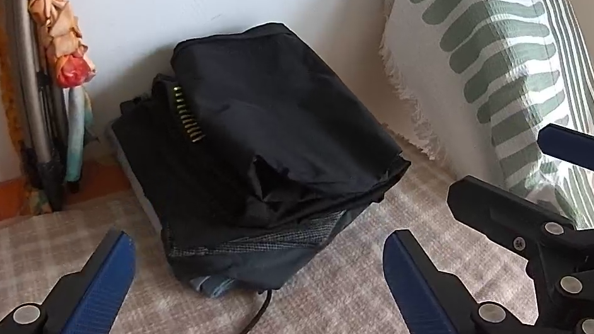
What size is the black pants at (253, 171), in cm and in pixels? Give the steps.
Actual size ≈ 24.9 cm
Opposite edges: (168, 74), (321, 250)
Apparent size = sqrt((321 - 168)^2 + (250 - 74)^2) = 233 px
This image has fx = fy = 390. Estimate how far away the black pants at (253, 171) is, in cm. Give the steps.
Depth = focal length * actual size / apparent size = 390 * 24.9 / 233 = 41.7 cm
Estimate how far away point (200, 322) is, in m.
0.320
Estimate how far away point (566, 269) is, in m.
0.081
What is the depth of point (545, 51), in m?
0.565
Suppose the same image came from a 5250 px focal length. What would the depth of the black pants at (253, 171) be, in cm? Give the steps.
Depth = focal length * actual size / apparent size = 5250 * 24.9 / 233 = 561.1 cm
